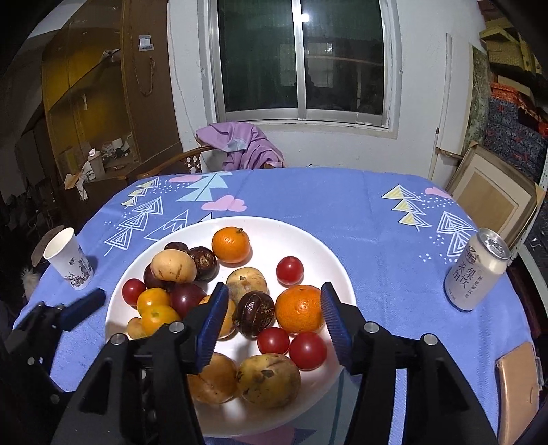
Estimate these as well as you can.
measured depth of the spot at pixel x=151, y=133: 0.953 m.
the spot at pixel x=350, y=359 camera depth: 0.065 m.
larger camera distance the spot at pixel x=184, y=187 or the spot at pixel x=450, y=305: The spot at pixel x=184, y=187.
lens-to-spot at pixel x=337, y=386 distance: 0.142 m.
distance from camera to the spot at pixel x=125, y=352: 0.056 m.
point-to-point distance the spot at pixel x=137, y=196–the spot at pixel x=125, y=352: 0.497 m.
